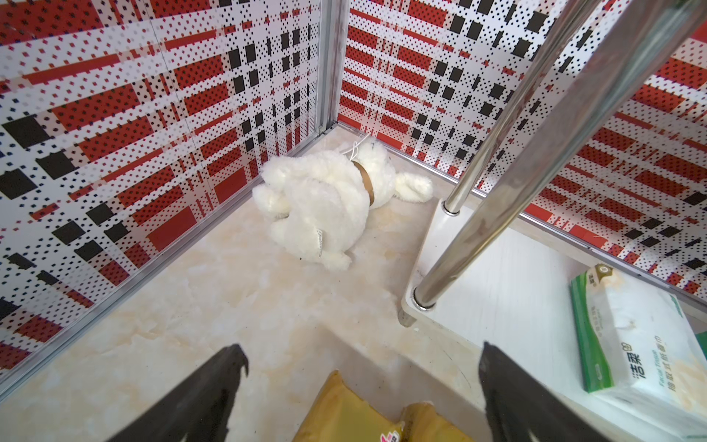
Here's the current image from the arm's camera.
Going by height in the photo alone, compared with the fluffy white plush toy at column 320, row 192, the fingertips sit lower.
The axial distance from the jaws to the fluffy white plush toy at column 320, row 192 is 21.7 centimeters.
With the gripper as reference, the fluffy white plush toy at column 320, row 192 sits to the left.
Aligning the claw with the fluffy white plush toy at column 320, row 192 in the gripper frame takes 4.3 centimeters to the left and 2.1 centimeters down.
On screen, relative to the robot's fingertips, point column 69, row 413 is lower.
